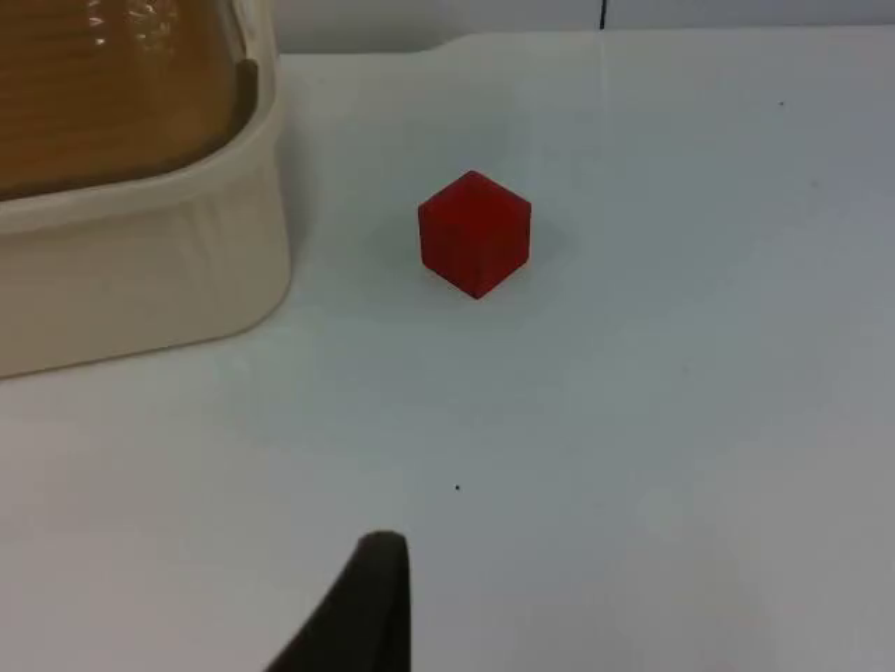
(1) Before the grasp: does the small red cube block located at x=474, y=233 fit within a 4 centimeters grip aperture? True or false?
Solution: False.
(2) Depth reading at the small red cube block located at x=474, y=233?
Solution: 49.6 centimeters.
